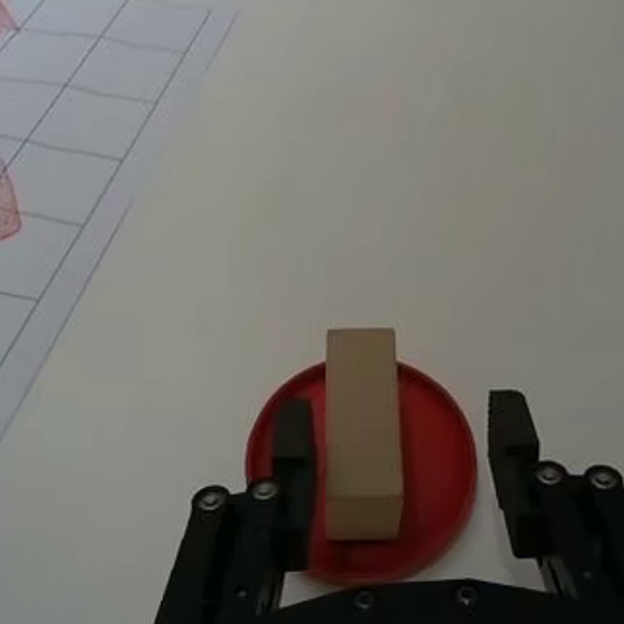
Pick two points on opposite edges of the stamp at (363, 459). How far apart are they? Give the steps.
True size ≈ 5.5 cm
Edges: (363, 328), (363, 539)
Size in pixels = 539 - 328 = 211 px
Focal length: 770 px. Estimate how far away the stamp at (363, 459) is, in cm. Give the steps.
Depth = focal length * true size / size in pixels = 770 * 5.5 / 211 = 20.1 cm
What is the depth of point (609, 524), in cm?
14.9
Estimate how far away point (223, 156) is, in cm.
29.7
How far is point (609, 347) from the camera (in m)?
0.254
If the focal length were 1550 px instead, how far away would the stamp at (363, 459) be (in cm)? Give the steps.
Depth = focal length * true size / size in pixels = 1550 * 5.5 / 211 = 40.4 cm
